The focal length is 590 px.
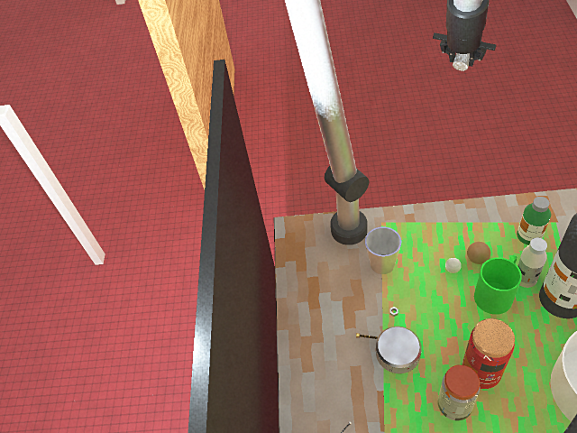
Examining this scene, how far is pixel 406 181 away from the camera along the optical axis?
2.313 m

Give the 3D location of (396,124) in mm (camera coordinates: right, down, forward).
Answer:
(459, -394, 2512)

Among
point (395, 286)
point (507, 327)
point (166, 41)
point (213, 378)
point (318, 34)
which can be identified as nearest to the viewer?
point (213, 378)

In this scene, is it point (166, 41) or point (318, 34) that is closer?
point (318, 34)

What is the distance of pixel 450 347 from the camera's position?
113.1cm

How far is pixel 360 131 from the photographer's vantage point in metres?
2.510

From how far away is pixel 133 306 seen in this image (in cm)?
210.5

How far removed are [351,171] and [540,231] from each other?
0.420m

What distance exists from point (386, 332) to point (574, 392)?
0.332 meters

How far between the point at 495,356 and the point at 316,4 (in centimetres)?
62.3

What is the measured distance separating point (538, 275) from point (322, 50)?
2.093ft

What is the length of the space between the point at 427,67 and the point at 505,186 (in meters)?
0.760

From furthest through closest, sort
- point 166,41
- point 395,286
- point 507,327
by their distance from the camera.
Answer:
point 166,41, point 395,286, point 507,327

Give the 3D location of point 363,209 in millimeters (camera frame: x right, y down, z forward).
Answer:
(174, -16, 1360)

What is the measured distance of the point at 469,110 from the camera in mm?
2512

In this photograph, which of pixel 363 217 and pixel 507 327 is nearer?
pixel 507 327

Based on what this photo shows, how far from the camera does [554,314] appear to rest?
1144mm

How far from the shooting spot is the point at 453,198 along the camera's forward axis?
2.236 m

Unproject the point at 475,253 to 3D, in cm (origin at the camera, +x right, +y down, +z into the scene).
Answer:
(38.2, 7.6, 120.5)

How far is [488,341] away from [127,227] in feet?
5.484

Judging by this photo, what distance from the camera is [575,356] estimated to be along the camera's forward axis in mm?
1089

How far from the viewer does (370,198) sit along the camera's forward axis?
2.283 metres

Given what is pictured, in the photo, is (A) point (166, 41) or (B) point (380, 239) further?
(A) point (166, 41)
